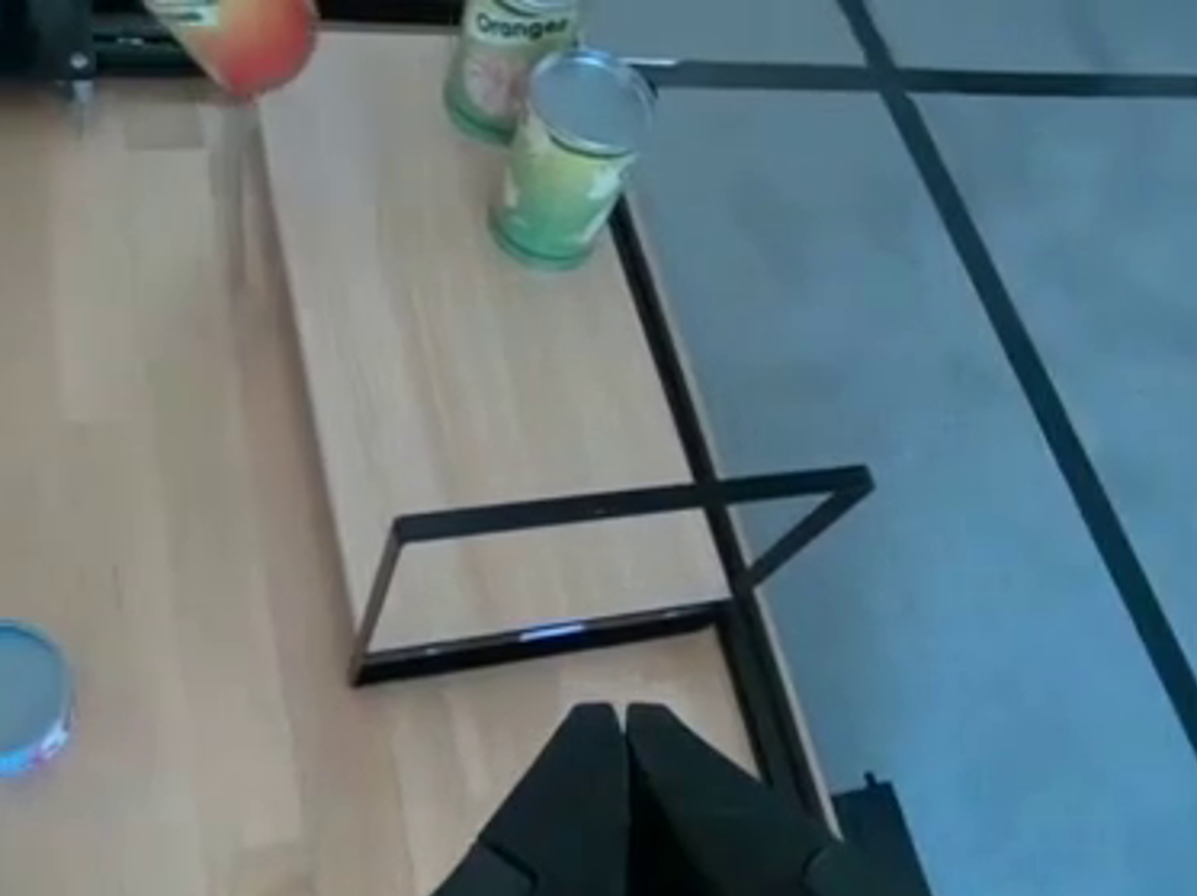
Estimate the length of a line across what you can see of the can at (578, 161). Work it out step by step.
Real size: about 5.9 cm
Endpoints: (515, 142), (622, 174)
Size in pixels = sqrt((622 - 515)^2 + (174 - 142)^2) = 112 px
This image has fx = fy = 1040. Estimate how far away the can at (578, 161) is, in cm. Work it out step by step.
Distance from the camera = focal length * real size / size in pixels = 1040 * 5.9 / 112 = 54.8 cm
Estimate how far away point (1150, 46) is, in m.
2.491
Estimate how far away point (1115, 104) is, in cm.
236.2
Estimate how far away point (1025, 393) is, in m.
1.917
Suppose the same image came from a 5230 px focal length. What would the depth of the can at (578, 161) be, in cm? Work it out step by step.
Distance from the camera = focal length * real size / size in pixels = 5230 * 5.9 / 112 = 275.5 cm
